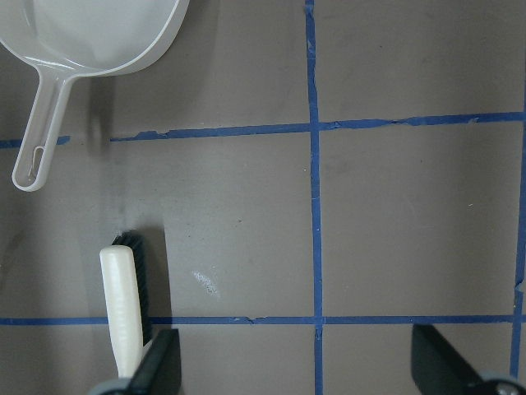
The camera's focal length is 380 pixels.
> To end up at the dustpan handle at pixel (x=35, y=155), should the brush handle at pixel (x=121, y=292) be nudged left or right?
left
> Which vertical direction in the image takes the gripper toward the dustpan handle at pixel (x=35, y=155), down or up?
up
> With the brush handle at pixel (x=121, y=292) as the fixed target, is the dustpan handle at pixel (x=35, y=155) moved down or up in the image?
down
